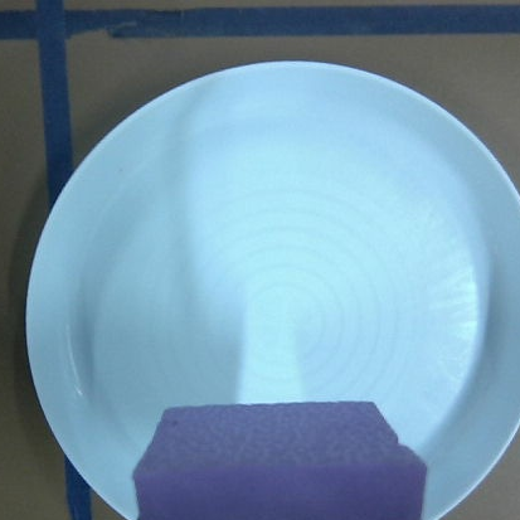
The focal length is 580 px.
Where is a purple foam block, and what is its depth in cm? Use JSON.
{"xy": [281, 497], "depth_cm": 11.7}
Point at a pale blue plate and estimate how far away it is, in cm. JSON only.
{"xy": [288, 278], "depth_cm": 22.9}
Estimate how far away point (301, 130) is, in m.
0.217
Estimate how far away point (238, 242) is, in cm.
22.6
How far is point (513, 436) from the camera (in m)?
0.231
